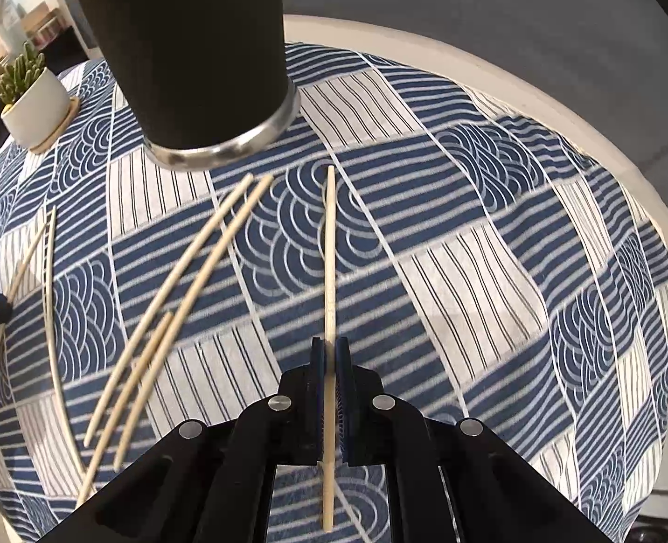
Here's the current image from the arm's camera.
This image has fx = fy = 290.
### Along the viewing direction, how far away is the spot at 386,164?
A. 16cm
B. 28cm
C. 10cm
A.

### Please tell me the depth of the spot at 224,111 as seen from the camera.
A. 6cm
B. 28cm
C. 3cm
D. 13cm
D.

### Which of the spot at 537,95 and the spot at 442,390 is at the greater distance from the camera?
A. the spot at 442,390
B. the spot at 537,95
B.

